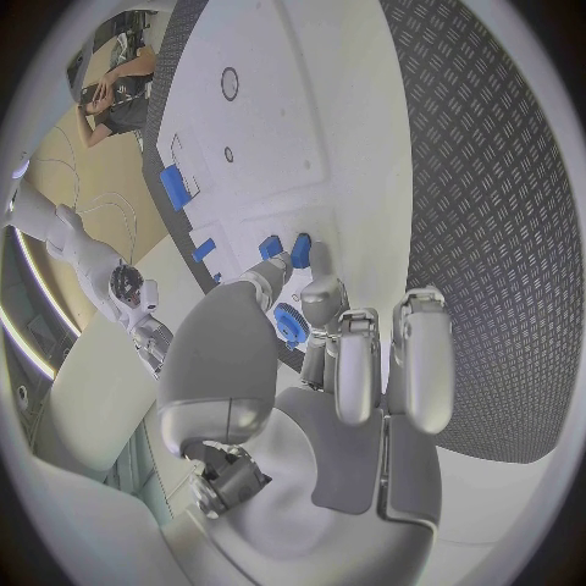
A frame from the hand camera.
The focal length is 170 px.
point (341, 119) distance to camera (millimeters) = 70
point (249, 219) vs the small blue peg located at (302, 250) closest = small blue peg located at (302, 250)
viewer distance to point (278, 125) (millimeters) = 88
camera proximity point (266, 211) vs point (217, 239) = point (266, 211)
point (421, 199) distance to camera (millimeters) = 75
